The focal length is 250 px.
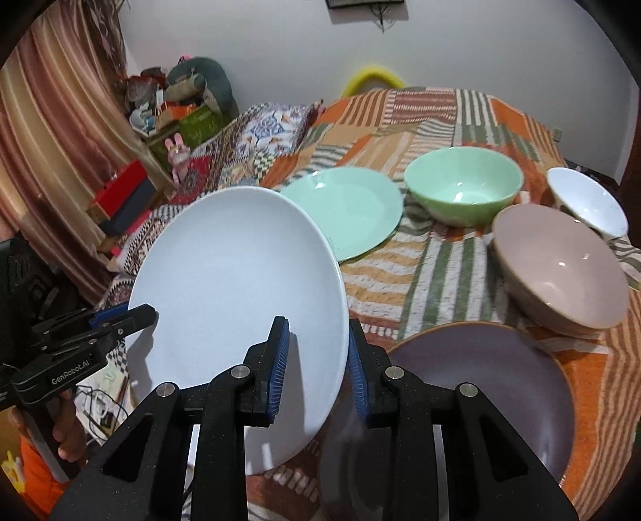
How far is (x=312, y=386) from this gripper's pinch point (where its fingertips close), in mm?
29

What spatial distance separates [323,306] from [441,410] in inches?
3.00

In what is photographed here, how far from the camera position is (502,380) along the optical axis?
0.124 meters

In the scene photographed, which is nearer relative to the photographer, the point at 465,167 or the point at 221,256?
the point at 221,256

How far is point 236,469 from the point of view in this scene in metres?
0.043

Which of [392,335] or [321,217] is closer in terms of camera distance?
[392,335]

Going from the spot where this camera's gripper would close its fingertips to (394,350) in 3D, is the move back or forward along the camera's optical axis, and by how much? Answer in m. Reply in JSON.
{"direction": "forward", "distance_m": 0.032}

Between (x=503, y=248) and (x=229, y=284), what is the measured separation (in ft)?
0.706

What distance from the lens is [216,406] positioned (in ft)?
0.200

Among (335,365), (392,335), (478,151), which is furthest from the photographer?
(478,151)

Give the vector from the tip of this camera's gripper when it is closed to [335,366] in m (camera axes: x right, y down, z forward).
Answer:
(0.009, 0.009, -0.023)

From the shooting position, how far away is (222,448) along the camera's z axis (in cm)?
4.7

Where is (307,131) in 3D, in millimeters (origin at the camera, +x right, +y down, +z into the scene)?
(-20, -396, 654)

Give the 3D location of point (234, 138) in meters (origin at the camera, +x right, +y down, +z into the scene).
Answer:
(-0.262, -0.418, 0.706)

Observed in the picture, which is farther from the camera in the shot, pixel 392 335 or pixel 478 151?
pixel 478 151

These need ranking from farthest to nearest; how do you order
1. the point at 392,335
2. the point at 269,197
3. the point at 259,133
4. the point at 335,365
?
the point at 259,133, the point at 392,335, the point at 269,197, the point at 335,365

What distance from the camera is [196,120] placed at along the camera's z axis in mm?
1165

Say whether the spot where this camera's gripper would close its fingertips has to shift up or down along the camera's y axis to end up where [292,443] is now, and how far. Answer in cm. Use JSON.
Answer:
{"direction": "down", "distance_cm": 4.7}

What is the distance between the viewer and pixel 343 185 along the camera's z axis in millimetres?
346

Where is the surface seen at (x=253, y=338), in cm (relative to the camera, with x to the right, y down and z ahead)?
(-3.7, 4.4, 14.4)

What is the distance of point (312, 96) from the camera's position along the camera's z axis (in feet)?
4.102

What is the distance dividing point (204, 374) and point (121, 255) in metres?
0.683

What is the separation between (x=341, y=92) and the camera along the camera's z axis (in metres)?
1.191

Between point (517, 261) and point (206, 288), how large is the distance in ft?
0.887

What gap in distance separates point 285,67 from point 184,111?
643mm

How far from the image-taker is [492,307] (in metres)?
0.159

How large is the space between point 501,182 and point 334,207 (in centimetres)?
22.4
